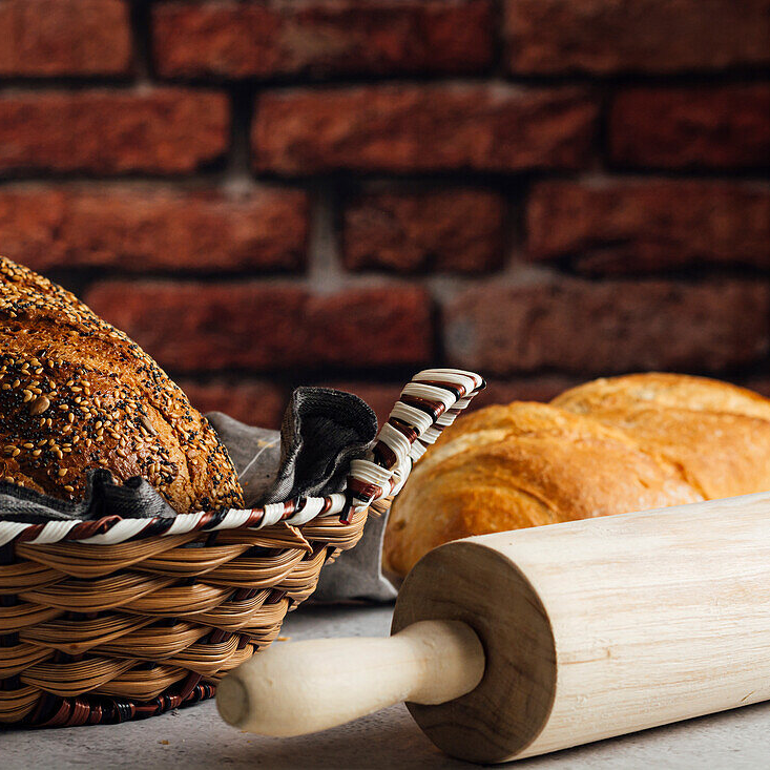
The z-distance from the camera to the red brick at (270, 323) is 41.1 inches.
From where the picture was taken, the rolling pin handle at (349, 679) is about 19.5 inches away.
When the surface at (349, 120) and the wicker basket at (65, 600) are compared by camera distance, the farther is the surface at (349, 120).
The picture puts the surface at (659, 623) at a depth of 21.3 inches.
